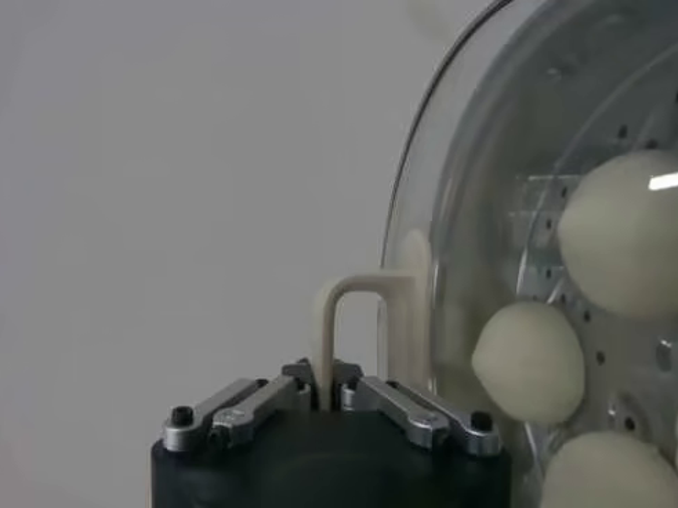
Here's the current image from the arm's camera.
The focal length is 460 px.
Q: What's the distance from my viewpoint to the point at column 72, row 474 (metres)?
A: 0.533 metres
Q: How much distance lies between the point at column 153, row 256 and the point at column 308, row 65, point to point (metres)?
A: 0.309 metres
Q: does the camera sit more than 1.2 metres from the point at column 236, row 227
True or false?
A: False
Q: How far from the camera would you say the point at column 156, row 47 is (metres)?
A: 0.555 metres
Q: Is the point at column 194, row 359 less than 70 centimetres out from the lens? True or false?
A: True
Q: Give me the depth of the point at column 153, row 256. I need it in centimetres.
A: 55.3 centimetres
